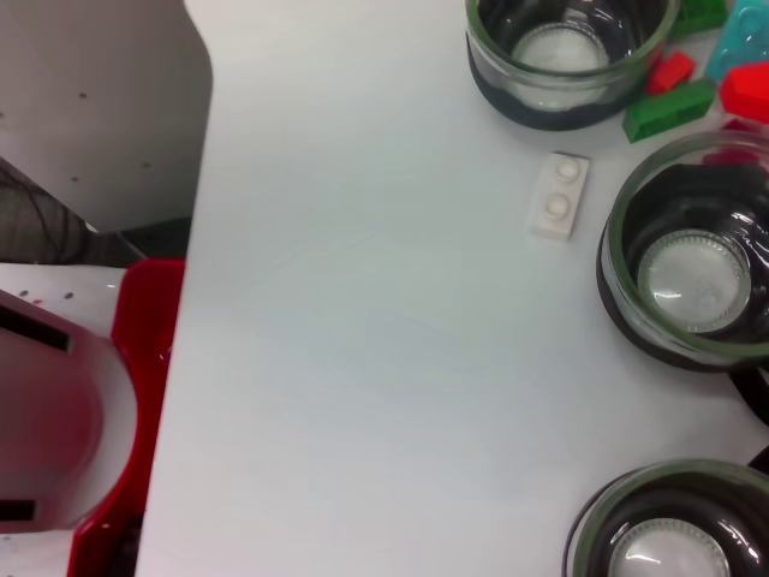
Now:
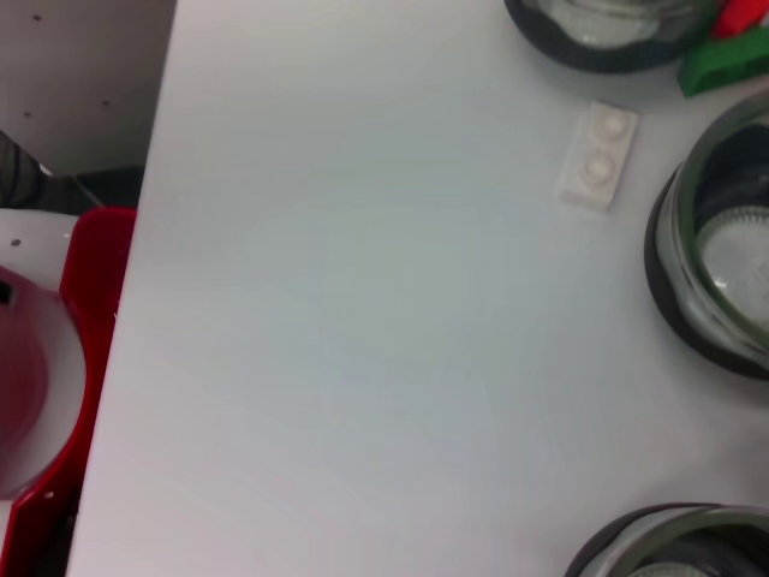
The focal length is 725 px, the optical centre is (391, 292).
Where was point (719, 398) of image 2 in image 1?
[666, 390]
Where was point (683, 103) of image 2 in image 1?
[628, 147]
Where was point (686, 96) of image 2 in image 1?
[631, 142]
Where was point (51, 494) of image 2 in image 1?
[107, 525]
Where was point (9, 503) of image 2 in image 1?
[70, 532]
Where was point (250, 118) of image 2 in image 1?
[274, 181]
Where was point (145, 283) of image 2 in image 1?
[195, 318]
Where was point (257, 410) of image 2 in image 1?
[289, 417]
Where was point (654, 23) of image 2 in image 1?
[590, 91]
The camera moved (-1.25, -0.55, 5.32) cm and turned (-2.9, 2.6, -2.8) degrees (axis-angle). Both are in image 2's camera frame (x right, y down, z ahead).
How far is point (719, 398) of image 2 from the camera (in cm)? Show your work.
Match in image 1: (666, 390)
Lens distortion: small
With the camera's turn undone = (666, 390) rotated by (2.9, -2.6, 2.8) degrees = (623, 364)
Shift in x = 623 - 719 = -96 px
Pixels from centre = 623 - 391 = 232 px
Depth = (focal length * move right - pixels from centre * move ahead) / shift = (725 * (-1.25) - 232 * 5.32) / (-96) = (-906.25 - 1234.24) / (-96) = -2140.49 / (-96) = 22.3 cm
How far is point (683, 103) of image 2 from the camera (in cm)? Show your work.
Match in image 1: (628, 147)
Lens distortion: small
With the camera's turn undone = (628, 147) rotated by (2.9, -2.6, 2.8) degrees = (602, 122)
Shift in x = 602 - 683 = -81 px
Pixels from centre = 602 - 391 = 211 px
Depth = (focal length * move right - pixels from centre * move ahead) / shift = (725 * (-1.25) - 211 * 5.32) / (-81) = (-906.25 - 1122.52) / (-81) = -2028.77 / (-81) = 25.0 cm
